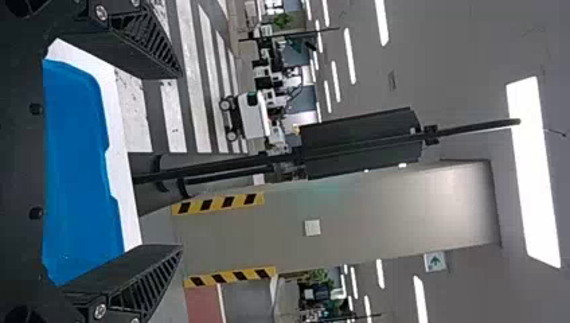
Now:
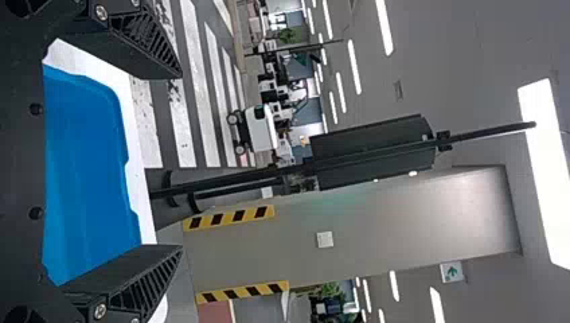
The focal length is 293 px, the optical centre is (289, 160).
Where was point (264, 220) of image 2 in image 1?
[253, 206]
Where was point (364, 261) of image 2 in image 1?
[351, 250]
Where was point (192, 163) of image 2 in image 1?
[183, 148]
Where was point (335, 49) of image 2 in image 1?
[331, 37]
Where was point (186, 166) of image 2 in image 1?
[176, 151]
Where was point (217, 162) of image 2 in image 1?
[208, 147]
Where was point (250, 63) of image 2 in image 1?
[245, 48]
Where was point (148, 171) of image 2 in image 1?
[136, 155]
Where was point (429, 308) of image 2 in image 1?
[412, 296]
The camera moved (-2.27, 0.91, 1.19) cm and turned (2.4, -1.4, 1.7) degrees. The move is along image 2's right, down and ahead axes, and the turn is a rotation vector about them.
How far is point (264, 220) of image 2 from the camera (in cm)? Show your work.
Match in image 1: (253, 206)
Lens distortion: small
Without the rotation = (253, 206) rotated by (-2.4, 1.4, -1.7) degrees = (262, 219)
Disparity in x = 262 - 264 = -2 px, too small to triangulate
Depth by eye ≈ 243.0 cm
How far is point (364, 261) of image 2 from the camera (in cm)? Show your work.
Match in image 1: (351, 250)
Lens distortion: small
Without the rotation = (351, 250) rotated by (-2.4, 1.4, -1.7) degrees = (362, 262)
Disparity in x = 362 - 364 = -2 px, too small to triangulate
Depth by eye ≈ 238.7 cm
